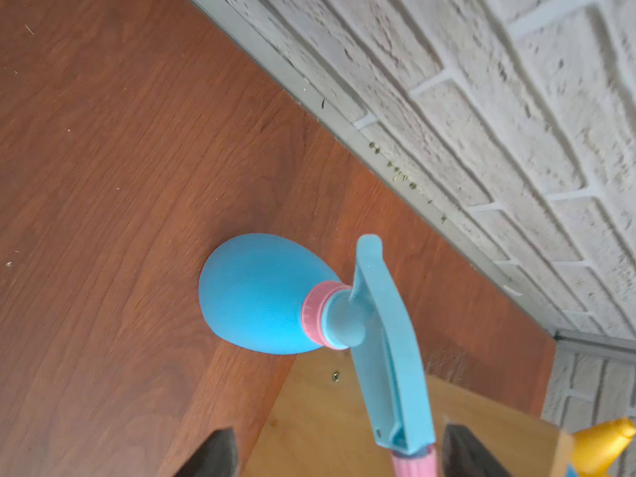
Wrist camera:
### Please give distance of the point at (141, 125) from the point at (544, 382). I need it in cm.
about 71.2 centimetres

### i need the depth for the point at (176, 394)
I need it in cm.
about 26.2 centimetres

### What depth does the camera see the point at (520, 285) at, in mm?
about 508 millimetres

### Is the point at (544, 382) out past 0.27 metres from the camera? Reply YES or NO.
YES

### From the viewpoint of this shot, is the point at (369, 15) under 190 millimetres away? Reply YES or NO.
NO

